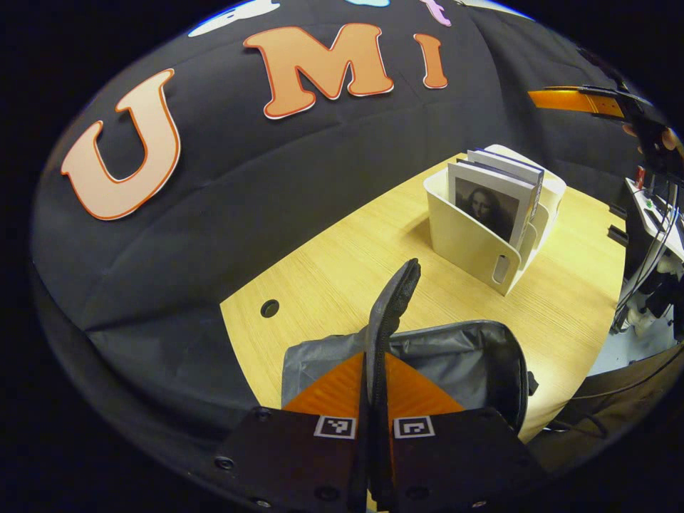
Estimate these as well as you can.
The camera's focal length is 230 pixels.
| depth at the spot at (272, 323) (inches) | 20.4 |
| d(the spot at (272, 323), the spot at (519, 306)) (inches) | 22.2 |
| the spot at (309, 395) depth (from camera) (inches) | 3.4 |
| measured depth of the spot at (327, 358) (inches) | 15.2 |
